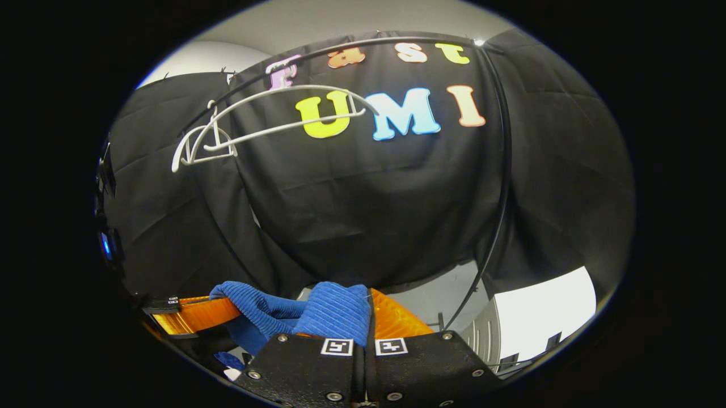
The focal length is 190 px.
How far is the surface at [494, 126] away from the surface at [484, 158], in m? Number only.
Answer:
0.227
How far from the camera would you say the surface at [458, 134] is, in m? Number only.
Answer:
0.733
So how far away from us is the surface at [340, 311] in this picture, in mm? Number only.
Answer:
104
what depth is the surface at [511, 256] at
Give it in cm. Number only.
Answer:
75.5
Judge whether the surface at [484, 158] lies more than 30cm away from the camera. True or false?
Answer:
true
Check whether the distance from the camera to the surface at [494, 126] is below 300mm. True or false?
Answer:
false
